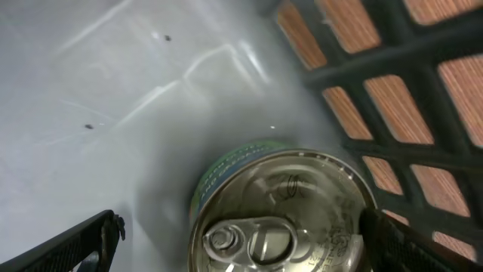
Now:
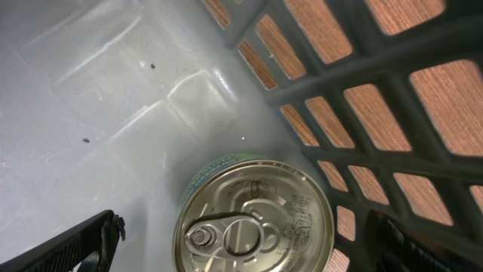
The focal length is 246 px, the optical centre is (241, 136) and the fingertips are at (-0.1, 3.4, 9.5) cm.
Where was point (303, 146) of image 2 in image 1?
[347, 139]
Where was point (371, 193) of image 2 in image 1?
[440, 201]
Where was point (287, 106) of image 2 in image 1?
[335, 88]
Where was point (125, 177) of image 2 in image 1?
[133, 169]
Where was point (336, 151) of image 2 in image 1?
[397, 146]
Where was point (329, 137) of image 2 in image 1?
[391, 129]
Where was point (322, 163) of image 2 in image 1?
[369, 160]
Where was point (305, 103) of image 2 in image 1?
[364, 84]
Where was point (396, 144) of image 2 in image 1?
out of view
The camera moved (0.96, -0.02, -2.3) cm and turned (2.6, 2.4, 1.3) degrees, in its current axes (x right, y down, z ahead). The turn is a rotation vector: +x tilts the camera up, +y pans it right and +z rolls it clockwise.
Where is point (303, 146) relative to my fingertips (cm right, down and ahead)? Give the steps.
In image 1: (347, 139)
Lens distortion: small
Without the rotation = (347, 139) rotated by (-2.6, -2.4, -1.3) degrees = (335, 148)
Parallax in x = 335 - 303 = 32 px
Pixels from centre = 335 - 241 = 94 px
Depth = (focal length · move right - pixels from centre · move ahead) / parallax = (246 · 0.96 - 94 · (-2.3)) / 32 = (236.16 - (-216.2)) / 32 = 452.36 / 32 = 14.1 cm
Right of the camera = (x - centre x) · depth / focal length = (303 - 241) · 14.1 / 246 = 3.6 cm
Down from the camera = (y - centre y) · depth / focal length = (146 - 136) · 14.1 / 246 = 0.6 cm
From the fingertips = (right, down, depth) - fingertips = (3.6, 0.6, 14.1) - (-0.1, 3.4, 9.5) = (3.7, -2.8, 4.6) cm
Between the fingers? no
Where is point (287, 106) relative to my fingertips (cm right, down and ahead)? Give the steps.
In image 1: (335, 88)
Lens distortion: small
Without the rotation = (335, 88) rotated by (-2.6, -2.4, -1.3) degrees = (322, 98)
Parallax in x = 322 - 287 = 35 px
Pixels from centre = 322 - 241 = 81 px
Depth = (focal length · move right - pixels from centre · move ahead) / parallax = (246 · 0.96 - 81 · (-2.3)) / 35 = (236.16 - (-186.3)) / 35 = 422.46 / 35 = 12.1 cm
Right of the camera = (x - centre x) · depth / focal length = (287 - 241) · 12.1 / 246 = 2.3 cm
Down from the camera = (y - centre y) · depth / focal length = (106 - 136) · 12.1 / 246 = -1.5 cm
From the fingertips = (right, down, depth) - fingertips = (2.3, -1.5, 12.1) - (-0.1, 3.4, 9.5) = (2.4, -4.9, 2.6) cm
Between the fingers? no
